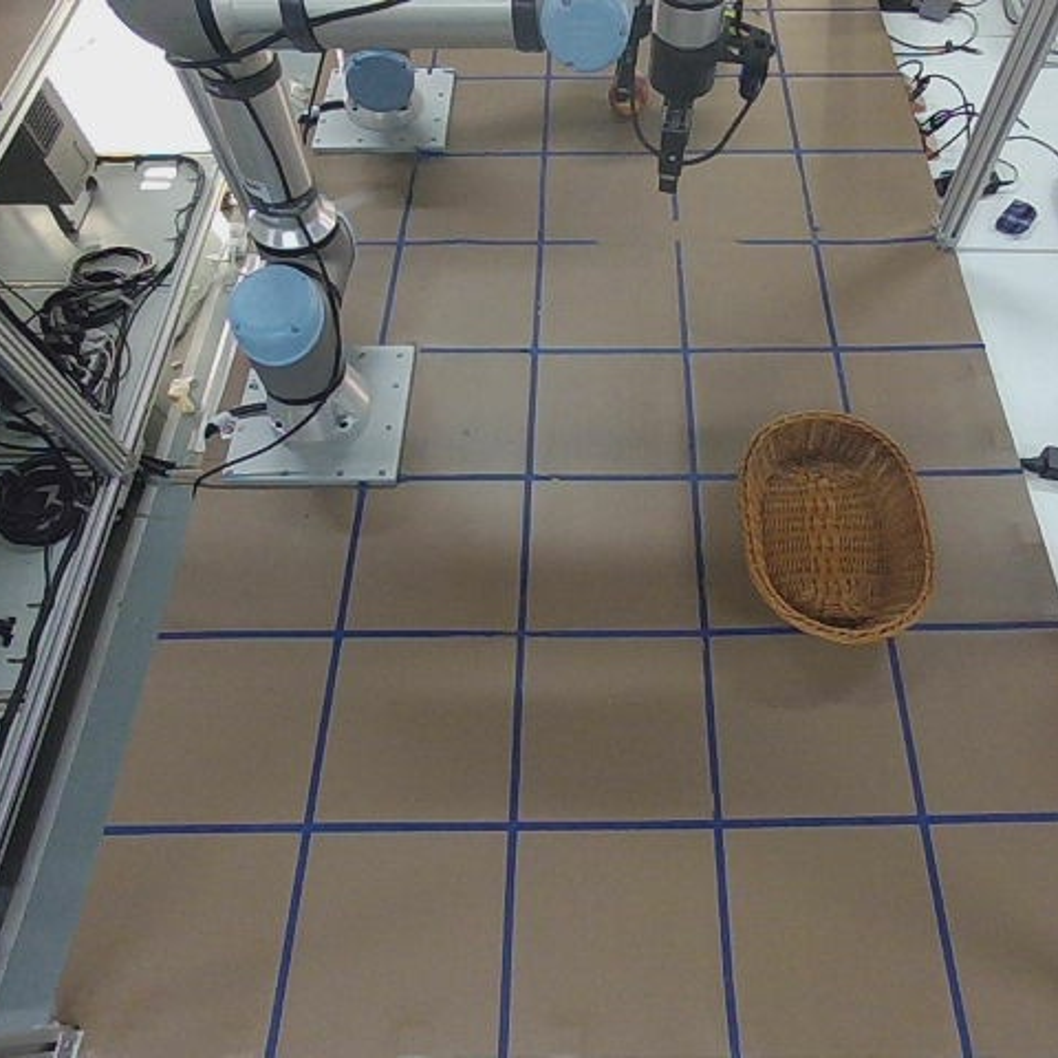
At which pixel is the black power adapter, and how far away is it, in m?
(1056, 459), 1.258 m
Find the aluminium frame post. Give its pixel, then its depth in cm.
(1032, 51), 110.0 cm
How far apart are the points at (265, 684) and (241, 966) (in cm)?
31.8
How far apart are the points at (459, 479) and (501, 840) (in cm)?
50.5
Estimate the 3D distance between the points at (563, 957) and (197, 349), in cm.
210.2
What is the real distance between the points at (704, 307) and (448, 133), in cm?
65.0
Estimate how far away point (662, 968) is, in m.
0.87
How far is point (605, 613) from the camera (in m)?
1.08
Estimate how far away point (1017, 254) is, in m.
1.51
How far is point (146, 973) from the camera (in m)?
0.87
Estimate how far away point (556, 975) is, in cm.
87.1
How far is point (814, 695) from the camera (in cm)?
102.3
